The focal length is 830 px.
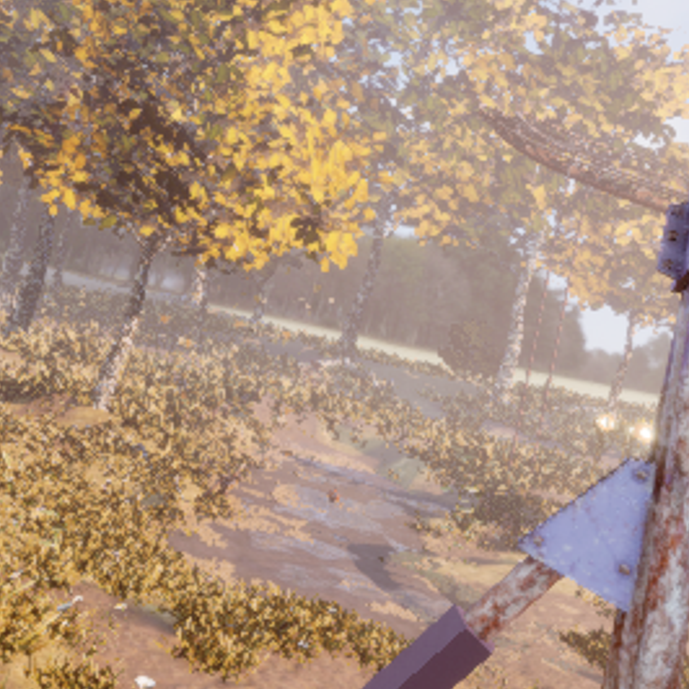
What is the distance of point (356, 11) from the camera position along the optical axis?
238 ft

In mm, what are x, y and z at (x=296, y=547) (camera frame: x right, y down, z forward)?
(-1575, 5460, 24410)

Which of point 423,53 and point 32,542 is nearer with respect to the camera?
point 32,542

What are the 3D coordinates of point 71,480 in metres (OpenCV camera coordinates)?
(-7.34, 3.56, 21.84)

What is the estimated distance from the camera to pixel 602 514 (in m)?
2.14

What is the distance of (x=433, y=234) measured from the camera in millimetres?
76485

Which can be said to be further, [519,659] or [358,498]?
[358,498]

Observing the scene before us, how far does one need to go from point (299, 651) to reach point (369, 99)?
54.9m

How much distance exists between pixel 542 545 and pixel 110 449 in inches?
963

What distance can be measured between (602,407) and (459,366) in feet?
44.7

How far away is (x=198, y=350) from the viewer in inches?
2677

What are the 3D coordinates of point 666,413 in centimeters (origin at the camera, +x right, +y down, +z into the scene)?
(70, 13, 212)

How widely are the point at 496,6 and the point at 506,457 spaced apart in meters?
41.5

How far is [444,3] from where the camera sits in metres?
70.5

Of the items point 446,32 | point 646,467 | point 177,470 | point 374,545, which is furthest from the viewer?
point 446,32

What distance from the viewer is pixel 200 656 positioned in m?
12.9

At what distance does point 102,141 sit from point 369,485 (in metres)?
20.7

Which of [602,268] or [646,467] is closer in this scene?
[646,467]

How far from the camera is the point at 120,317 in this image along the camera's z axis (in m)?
70.2

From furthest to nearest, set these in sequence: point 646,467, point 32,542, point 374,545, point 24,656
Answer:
point 374,545, point 32,542, point 24,656, point 646,467

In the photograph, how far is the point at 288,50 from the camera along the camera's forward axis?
28.2 metres

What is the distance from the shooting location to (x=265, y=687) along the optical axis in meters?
13.3

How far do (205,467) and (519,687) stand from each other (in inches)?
644
